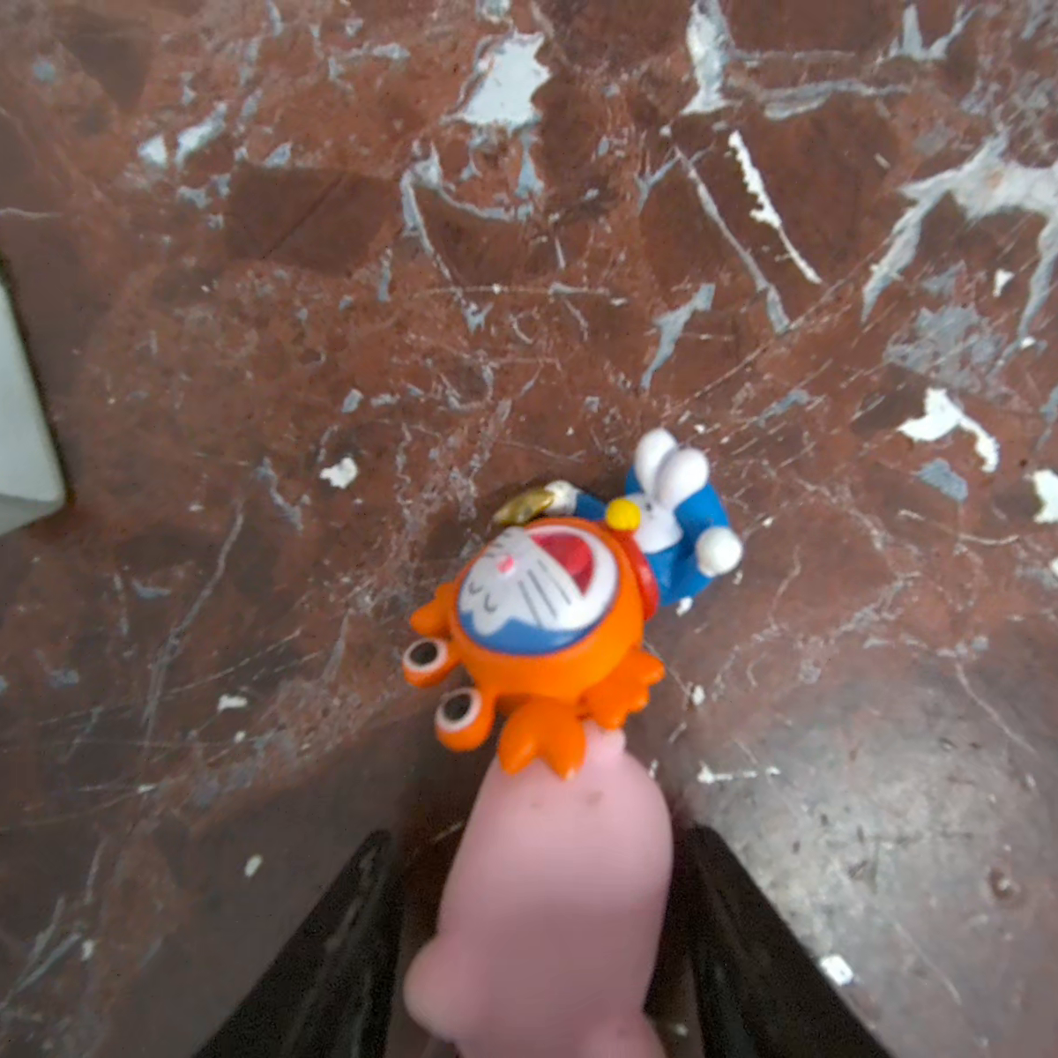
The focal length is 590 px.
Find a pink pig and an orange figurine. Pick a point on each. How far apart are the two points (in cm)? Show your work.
Pink pig: pixel (530, 979), depth: about 7.7 cm
Orange figurine: pixel (547, 607), depth: about 7.7 cm
Difference in the image plane: about 4.5 cm
Depth difference = 7.7 - 7.7 = 0.0 cm
Distance = sqrt(difference in the image plane^2 + depth difference^2) = sqrt(4.5^2 + 0.0^2) = 4.5 cm
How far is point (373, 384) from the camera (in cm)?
11.1
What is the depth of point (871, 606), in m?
0.102
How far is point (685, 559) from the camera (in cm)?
8.7
